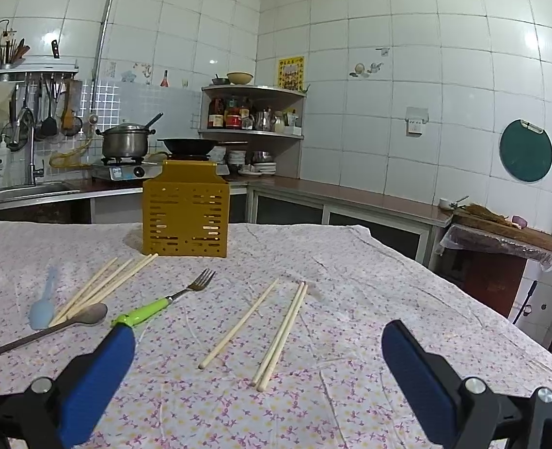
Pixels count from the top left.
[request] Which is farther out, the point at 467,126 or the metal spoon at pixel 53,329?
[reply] The point at 467,126
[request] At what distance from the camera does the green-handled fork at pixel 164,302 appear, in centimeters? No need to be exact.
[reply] 34 centimeters
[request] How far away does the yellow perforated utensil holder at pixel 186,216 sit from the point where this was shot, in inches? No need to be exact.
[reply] 19 inches
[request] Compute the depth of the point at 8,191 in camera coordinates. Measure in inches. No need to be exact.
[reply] 39 inches
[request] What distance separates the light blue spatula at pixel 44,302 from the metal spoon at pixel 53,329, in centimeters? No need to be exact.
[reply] 7 centimeters
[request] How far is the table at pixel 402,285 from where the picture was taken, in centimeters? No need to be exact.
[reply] 46 centimeters
